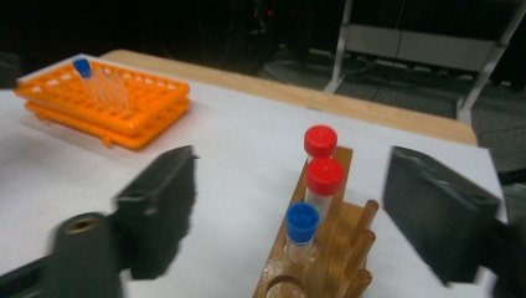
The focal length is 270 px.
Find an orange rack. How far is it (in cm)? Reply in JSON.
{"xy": [53, 91], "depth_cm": 39.7}
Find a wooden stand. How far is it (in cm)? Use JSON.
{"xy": [316, 279], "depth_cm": 14.8}
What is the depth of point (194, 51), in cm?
164.0
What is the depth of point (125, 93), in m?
0.32
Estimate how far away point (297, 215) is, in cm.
13.6
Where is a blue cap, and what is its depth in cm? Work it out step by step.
Position in the image: (302, 216)
Edges: (302, 203), (302, 242)
Size in pixels = 242 − 203 = 39 px
Physical size ≈ 1.9 cm
Depth = focal length × physical size / size in pixels = 270 × 1.9 / 39 = 13.2 cm
